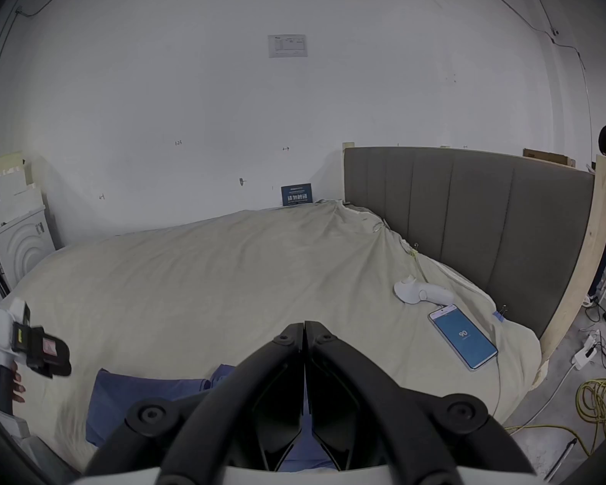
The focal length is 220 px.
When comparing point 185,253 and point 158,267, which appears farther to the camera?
point 185,253

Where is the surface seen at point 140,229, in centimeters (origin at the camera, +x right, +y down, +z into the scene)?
(-103.4, -6.5, 113.9)

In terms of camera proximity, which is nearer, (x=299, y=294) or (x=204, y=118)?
(x=299, y=294)

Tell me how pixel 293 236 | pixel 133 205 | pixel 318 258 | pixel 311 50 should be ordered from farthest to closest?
pixel 133 205 > pixel 311 50 > pixel 293 236 > pixel 318 258

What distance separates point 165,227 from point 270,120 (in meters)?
0.886

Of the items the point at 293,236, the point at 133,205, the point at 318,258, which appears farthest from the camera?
the point at 133,205

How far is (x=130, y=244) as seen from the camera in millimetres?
873

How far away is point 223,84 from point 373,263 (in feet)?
3.850

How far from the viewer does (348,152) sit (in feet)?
3.474

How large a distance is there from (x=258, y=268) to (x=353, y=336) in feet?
1.108

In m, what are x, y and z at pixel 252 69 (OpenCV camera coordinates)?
(-0.290, -0.943, 0.930)

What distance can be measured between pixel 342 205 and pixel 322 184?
33.2 cm

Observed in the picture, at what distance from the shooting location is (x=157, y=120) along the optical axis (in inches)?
36.53

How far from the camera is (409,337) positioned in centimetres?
33.5

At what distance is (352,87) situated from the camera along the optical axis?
1057mm

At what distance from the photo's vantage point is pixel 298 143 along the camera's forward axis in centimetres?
114.4

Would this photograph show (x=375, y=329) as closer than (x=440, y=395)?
No

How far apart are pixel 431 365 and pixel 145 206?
1482 millimetres

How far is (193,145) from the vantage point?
3.398ft

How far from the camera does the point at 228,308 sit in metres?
0.460

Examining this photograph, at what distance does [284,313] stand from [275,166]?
94.1 centimetres

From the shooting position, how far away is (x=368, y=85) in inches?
41.84

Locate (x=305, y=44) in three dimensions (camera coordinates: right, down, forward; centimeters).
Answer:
(0.5, -113.4, 90.8)
